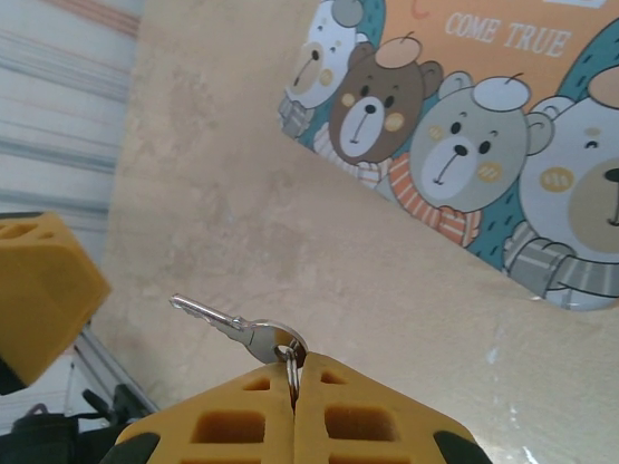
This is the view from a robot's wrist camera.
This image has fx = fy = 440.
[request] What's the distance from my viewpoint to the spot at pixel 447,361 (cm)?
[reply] 22.5 cm
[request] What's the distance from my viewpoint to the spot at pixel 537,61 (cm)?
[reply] 13.4 cm
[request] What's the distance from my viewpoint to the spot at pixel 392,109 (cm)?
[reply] 17.4 cm
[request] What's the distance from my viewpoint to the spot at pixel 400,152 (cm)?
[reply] 16.9 cm
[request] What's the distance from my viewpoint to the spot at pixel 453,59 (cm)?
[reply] 15.6 cm
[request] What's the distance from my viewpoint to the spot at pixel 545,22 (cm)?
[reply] 13.3 cm
